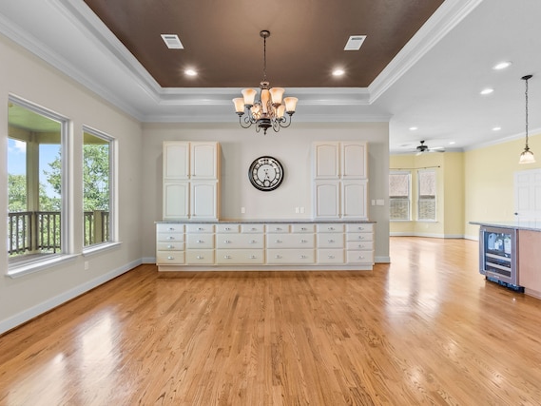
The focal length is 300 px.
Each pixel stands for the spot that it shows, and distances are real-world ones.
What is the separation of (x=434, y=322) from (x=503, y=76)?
3469mm

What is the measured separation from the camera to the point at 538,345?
100 inches

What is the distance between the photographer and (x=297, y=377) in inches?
81.1

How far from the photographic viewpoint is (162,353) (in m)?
2.38

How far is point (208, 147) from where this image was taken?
530cm

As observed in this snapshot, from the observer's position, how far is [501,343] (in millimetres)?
2576

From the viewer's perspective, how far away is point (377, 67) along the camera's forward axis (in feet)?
13.8

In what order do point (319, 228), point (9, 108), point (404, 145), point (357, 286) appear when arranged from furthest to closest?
point (404, 145) > point (319, 228) > point (357, 286) > point (9, 108)

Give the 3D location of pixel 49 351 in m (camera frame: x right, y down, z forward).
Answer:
(-1.81, 1.22, 2.41)

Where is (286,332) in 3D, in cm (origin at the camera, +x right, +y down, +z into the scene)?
(15, 122, 279)

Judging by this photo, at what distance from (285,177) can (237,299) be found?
2784 millimetres

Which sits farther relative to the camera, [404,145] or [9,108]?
[404,145]

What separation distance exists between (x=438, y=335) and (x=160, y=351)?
8.12 feet

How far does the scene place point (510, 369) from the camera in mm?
2185

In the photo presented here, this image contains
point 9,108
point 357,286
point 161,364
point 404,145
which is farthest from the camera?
point 404,145

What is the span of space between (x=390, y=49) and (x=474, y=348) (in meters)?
3.38

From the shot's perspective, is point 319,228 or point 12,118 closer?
point 12,118

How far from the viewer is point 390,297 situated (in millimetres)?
3837

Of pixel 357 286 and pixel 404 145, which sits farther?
pixel 404 145

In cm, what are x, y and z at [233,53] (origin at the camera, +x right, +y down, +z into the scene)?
(-47, -190, 375)

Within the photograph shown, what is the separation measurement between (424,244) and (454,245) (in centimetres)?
72

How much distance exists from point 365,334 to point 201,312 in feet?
5.73

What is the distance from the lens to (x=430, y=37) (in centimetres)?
321
